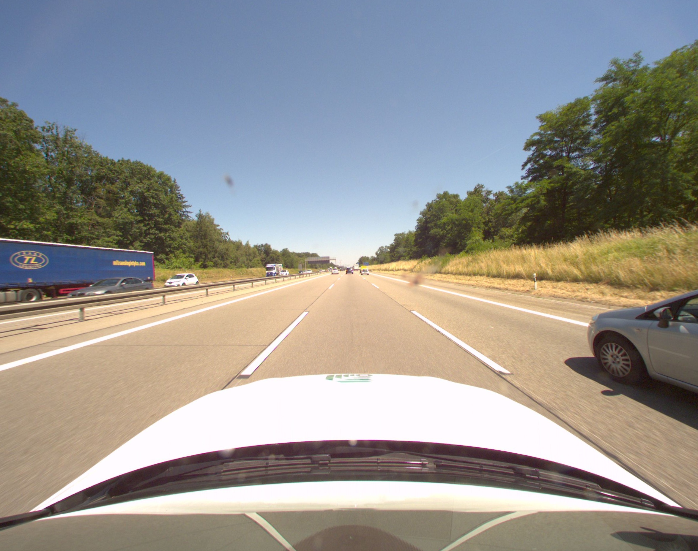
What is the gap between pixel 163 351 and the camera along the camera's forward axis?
5351 millimetres

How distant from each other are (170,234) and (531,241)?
67.1 meters

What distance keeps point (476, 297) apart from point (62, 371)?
14.9 meters

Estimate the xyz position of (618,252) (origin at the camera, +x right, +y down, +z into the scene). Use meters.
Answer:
(12.98, -1.10, 14.01)

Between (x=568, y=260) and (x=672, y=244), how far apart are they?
4.64 m

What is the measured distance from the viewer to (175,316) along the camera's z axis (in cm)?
941

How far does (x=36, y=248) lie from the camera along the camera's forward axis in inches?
712

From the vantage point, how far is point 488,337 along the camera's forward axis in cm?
622

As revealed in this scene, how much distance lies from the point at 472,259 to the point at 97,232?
5791cm

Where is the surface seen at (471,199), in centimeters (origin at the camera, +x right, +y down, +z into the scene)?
(2765, -1687, 6487)

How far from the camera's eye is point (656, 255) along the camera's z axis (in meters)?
12.3

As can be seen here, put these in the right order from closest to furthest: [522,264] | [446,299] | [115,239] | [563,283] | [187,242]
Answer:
1. [446,299]
2. [563,283]
3. [522,264]
4. [115,239]
5. [187,242]

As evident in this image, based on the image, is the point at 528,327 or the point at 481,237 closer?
the point at 528,327

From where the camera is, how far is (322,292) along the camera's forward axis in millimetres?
18313

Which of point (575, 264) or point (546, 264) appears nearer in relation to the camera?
point (575, 264)

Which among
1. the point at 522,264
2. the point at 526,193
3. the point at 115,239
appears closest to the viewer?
the point at 522,264

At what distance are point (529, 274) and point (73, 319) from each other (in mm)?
23185

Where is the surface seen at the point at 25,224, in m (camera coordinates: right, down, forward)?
(-40.27, -6.27, 35.16)

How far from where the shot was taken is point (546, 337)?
6199 mm

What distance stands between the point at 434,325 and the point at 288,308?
5.91m

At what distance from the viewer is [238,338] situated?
6.30 metres

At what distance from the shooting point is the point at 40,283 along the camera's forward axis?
18.2 m

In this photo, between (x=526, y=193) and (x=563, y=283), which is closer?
(x=563, y=283)
